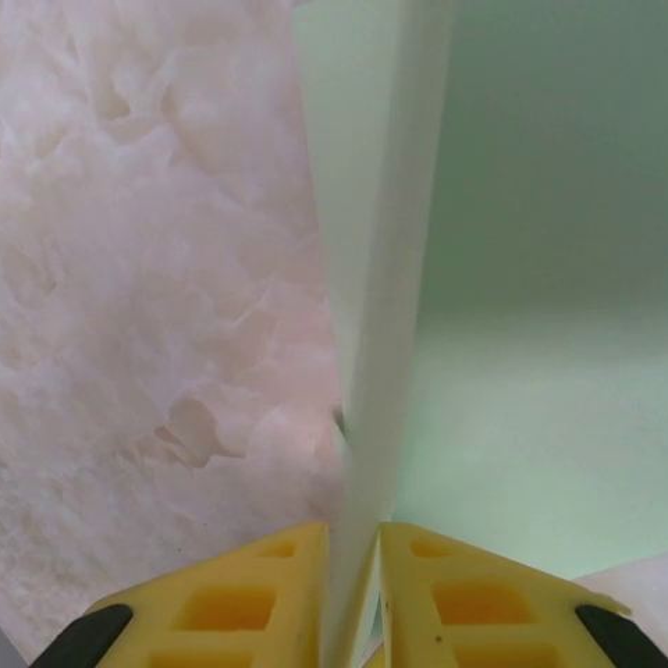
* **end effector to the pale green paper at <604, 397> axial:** 1 inch
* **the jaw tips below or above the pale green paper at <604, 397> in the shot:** below
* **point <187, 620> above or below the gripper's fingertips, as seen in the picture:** below
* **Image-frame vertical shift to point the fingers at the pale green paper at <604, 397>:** up
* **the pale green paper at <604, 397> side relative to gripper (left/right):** right
